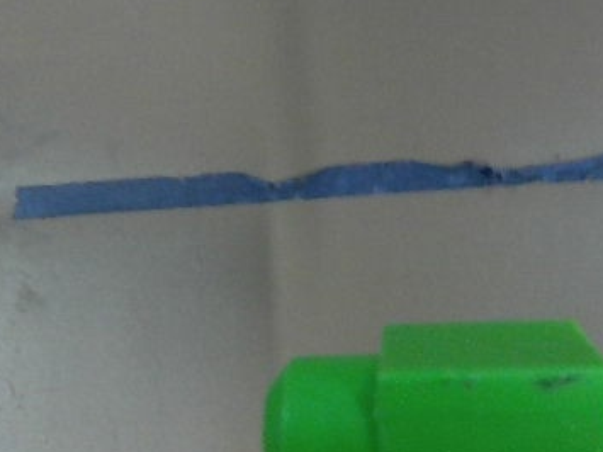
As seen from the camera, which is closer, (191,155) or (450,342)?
(450,342)

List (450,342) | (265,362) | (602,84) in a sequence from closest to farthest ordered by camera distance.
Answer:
1. (450,342)
2. (602,84)
3. (265,362)

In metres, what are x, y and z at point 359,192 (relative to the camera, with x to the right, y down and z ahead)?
(0.018, -0.010, 0.248)

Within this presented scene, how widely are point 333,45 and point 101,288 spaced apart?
10.7 cm

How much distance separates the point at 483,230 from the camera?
0.246 m

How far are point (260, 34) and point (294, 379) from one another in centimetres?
13.2

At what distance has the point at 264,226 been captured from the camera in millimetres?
252

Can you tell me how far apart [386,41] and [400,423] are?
0.144 metres

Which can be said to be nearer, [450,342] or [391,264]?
[450,342]

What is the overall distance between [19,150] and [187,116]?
0.054 meters

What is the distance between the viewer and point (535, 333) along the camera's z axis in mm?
144

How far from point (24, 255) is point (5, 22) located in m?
0.073

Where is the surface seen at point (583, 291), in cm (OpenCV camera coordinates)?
(8.9, 2.1, 24.5)

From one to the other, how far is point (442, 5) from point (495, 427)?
5.95 inches

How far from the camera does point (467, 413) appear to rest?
127 millimetres

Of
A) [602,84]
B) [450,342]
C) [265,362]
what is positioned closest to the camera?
[450,342]

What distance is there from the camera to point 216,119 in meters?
0.249

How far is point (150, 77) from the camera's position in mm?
250

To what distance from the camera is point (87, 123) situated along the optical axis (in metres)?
0.253

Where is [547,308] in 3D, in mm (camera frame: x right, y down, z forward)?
(78, 26, 246)

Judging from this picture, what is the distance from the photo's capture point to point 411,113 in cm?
24.3

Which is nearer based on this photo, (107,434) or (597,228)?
(597,228)

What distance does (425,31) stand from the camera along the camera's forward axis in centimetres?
24.0
